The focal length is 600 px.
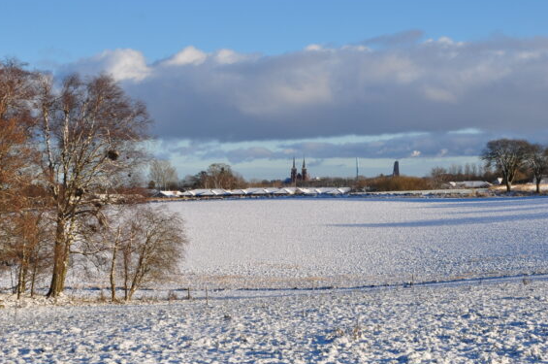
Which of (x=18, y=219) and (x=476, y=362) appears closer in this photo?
(x=476, y=362)

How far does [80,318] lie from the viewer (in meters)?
19.3

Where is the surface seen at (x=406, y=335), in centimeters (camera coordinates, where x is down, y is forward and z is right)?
(359, 1404, 311)

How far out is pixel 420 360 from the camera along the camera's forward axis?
11.7 meters

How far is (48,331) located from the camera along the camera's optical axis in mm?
16310

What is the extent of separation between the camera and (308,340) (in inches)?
549

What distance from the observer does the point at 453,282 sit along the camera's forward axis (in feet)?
98.9

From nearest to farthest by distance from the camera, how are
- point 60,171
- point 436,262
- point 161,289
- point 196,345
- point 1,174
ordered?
point 196,345 → point 1,174 → point 60,171 → point 161,289 → point 436,262

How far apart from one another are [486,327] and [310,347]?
460 centimetres

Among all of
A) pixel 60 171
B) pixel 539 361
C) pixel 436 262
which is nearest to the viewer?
pixel 539 361

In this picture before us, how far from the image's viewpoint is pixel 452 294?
22224mm

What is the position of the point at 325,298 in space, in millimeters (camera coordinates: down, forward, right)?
(4512, 23300, 1995)

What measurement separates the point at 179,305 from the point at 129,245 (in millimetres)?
10644

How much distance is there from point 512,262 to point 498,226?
25118mm

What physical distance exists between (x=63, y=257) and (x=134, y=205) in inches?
169

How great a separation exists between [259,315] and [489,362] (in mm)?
8050

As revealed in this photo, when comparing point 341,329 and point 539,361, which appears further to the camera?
point 341,329

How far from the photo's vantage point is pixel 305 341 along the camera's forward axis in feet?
45.5

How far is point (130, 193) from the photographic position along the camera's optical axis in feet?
99.4

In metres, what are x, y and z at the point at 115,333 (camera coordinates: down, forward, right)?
(3.88, 15.52, -4.05)

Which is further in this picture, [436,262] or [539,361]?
[436,262]

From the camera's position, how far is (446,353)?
12.2 metres

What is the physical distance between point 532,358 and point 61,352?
9.84m
